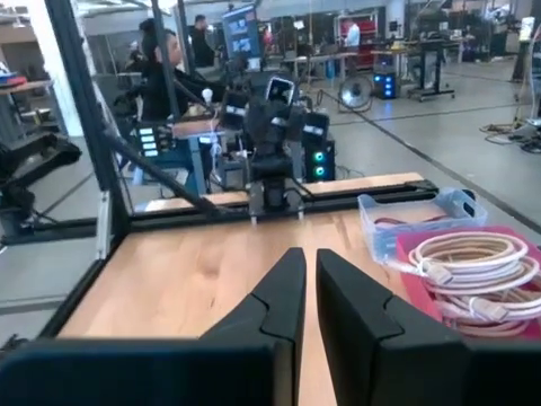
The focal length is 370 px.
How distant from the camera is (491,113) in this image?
4.825 meters

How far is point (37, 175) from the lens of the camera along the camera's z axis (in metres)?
0.902

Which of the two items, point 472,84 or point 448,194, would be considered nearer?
point 448,194

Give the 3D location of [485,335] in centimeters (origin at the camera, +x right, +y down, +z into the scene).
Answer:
(26.6, 16.4, 44.4)

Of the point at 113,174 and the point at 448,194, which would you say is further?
the point at 113,174

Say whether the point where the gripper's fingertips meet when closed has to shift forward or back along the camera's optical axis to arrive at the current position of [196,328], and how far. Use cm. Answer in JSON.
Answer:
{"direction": "forward", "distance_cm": 42.8}

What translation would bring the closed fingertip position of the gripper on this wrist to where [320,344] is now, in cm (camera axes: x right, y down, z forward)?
(5.4, 16.9, 37.3)

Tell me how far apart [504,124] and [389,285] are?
181.70 inches

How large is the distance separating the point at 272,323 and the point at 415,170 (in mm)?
3532

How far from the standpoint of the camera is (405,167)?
3.391 m

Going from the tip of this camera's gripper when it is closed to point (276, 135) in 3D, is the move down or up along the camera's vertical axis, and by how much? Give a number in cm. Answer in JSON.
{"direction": "up", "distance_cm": 13.5}

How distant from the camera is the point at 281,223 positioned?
0.818 metres

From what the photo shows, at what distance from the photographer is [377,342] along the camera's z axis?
0.061m

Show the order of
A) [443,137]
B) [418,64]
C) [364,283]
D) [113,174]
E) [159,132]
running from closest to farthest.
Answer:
[364,283] → [113,174] → [159,132] → [443,137] → [418,64]

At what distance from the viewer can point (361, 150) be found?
3.978 meters

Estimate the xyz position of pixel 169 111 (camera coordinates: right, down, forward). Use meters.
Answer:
(-0.602, -0.550, 2.199)

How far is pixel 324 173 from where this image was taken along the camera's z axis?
9.587ft

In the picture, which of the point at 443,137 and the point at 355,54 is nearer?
the point at 443,137

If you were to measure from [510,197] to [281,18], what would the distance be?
3.724 m

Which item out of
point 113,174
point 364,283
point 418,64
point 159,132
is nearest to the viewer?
point 364,283

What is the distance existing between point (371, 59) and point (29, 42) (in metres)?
4.649

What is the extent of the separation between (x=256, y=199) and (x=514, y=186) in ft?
9.242

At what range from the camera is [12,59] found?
15.576 ft

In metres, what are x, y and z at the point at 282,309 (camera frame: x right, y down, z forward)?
(0.002, 0.020, 0.068)

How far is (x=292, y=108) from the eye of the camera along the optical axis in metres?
0.623

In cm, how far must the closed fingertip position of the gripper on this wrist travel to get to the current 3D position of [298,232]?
66.5

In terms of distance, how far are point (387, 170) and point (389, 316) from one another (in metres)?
3.489
